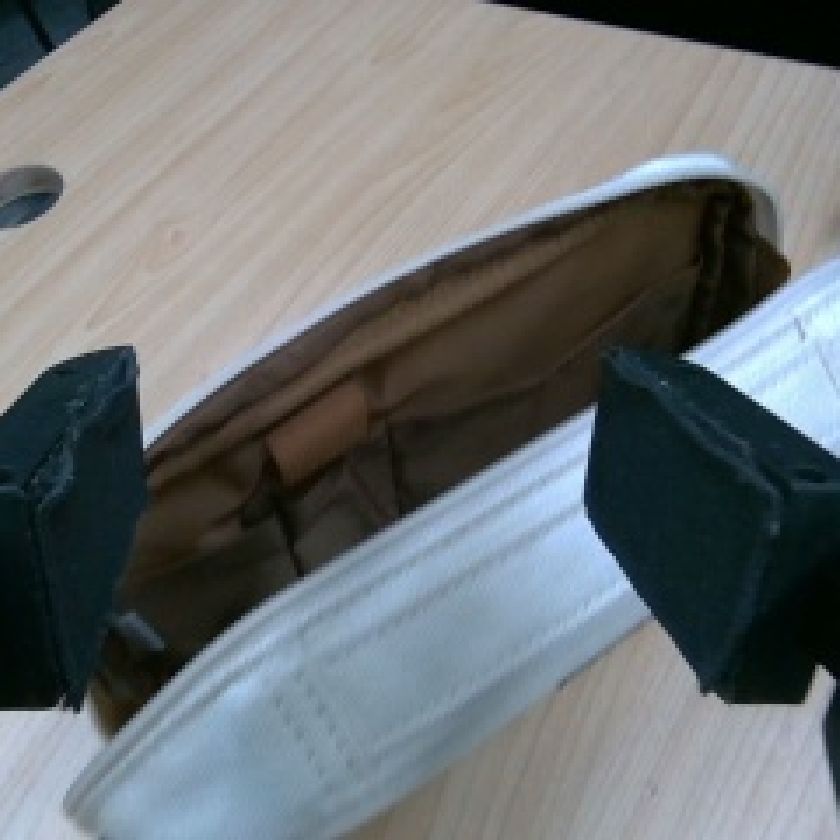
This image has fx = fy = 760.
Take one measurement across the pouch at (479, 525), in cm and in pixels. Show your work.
True span ~ 8.7 cm
Endpoints: (325, 311), (579, 663)
Apparent span = sqrt((579 - 325)**2 + (663 - 311)**2) = 434 px
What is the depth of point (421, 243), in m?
0.33
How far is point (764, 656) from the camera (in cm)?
7.6
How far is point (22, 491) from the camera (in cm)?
7.3
